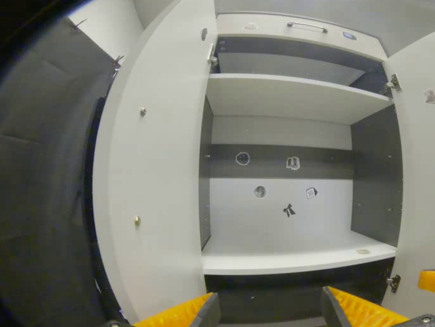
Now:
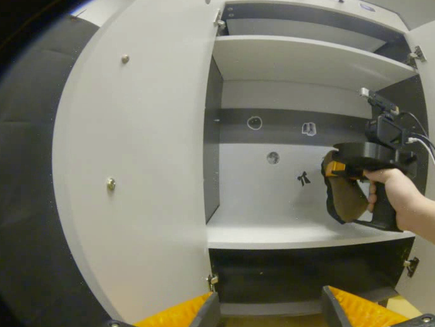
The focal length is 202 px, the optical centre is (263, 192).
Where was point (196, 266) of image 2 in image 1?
[195, 290]
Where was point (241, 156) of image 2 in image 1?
[231, 191]
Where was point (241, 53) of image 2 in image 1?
[231, 91]
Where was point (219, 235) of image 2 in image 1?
[213, 263]
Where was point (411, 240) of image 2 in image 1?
[392, 260]
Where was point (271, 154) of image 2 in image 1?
[258, 188]
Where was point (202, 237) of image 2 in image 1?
[199, 264]
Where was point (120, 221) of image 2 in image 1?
[143, 250]
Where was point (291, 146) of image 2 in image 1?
[277, 180]
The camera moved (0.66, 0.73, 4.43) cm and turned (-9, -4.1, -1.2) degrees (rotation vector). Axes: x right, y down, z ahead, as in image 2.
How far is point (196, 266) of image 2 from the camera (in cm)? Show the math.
Same point in image 1: (195, 290)
Lens distortion: too large to triangulate
Depth: about 27.3 cm
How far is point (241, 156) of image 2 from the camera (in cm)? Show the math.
Same point in image 1: (231, 191)
Lens distortion: too large to triangulate
Depth: about 53.8 cm
